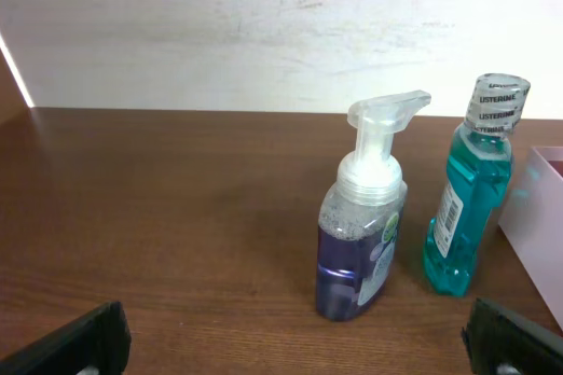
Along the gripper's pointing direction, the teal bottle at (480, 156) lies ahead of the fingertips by 0.149 metres.
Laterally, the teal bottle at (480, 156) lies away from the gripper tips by 0.119 metres right.
